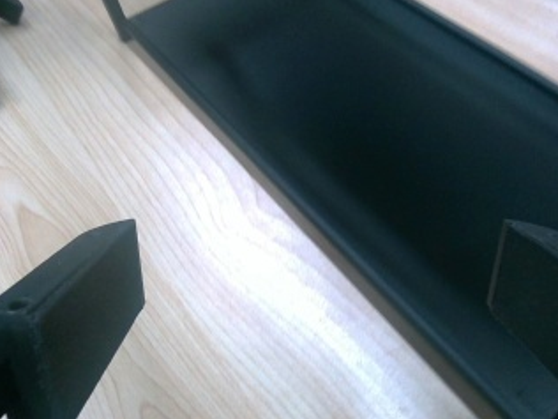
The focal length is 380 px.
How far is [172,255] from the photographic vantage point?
0.219 meters

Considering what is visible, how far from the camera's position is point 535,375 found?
0.592ft

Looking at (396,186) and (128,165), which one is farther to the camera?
(128,165)

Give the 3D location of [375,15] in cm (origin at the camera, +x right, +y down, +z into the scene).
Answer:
(7.8, -15.7, 30.8)

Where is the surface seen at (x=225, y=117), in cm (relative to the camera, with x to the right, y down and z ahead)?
(-3.7, -6.3, 26.3)

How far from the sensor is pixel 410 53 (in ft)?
0.944

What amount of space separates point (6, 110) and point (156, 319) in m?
0.209

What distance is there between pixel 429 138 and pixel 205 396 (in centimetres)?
20.2

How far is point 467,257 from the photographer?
210 millimetres

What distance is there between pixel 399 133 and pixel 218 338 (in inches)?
6.70

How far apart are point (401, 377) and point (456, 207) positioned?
0.337ft

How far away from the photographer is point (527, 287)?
0.260 ft

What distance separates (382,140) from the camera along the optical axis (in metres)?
0.250

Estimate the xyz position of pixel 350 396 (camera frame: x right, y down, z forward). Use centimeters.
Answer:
(3.4, 8.8, 18.0)

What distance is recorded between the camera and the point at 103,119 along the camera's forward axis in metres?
0.278

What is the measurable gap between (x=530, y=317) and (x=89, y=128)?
0.283 metres

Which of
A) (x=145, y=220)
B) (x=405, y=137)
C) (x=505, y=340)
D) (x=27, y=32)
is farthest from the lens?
(x=27, y=32)

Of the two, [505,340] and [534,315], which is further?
[505,340]

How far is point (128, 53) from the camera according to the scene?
12.25 inches

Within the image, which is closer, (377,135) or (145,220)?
(145,220)

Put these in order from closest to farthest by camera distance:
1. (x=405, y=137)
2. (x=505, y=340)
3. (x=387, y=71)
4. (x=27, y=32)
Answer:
(x=505, y=340), (x=405, y=137), (x=387, y=71), (x=27, y=32)

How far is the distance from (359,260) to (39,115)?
25.1 centimetres

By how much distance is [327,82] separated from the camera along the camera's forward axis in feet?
0.906
